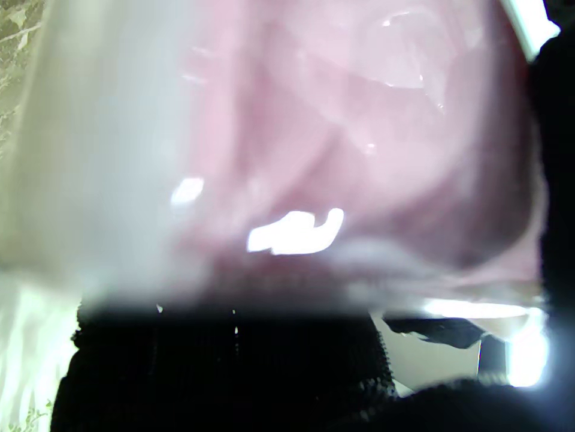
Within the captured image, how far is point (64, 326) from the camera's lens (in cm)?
50.8

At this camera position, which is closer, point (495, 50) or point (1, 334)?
point (495, 50)

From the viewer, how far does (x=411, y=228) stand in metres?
0.118

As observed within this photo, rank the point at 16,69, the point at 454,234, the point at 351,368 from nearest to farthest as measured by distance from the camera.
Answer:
1. the point at 351,368
2. the point at 454,234
3. the point at 16,69

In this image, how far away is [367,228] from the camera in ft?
0.375

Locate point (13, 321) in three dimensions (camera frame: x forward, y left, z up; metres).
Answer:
(0.474, 0.409, -0.158)

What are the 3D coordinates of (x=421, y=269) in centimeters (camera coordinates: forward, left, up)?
(11.6, -4.7, -1.9)

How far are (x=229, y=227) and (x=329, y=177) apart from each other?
0.041 meters

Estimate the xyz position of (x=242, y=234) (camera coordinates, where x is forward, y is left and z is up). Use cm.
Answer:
(10.8, 1.5, -0.6)

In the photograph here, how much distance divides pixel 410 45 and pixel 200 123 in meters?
0.097

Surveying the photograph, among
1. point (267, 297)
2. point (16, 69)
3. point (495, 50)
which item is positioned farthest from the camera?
point (16, 69)

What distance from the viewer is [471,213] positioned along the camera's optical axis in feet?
0.409

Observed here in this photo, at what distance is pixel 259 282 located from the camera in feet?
0.337

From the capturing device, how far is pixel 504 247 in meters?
0.125

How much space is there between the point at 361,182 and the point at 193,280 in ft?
0.223

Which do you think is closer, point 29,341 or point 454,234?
point 454,234

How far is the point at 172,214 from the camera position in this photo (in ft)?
0.364

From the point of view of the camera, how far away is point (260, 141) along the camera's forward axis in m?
0.120

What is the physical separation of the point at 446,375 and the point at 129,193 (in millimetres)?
972

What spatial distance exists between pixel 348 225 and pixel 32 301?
1.885ft

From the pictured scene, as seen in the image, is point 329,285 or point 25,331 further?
point 25,331

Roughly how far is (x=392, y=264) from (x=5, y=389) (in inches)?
23.72

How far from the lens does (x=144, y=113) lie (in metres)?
0.123
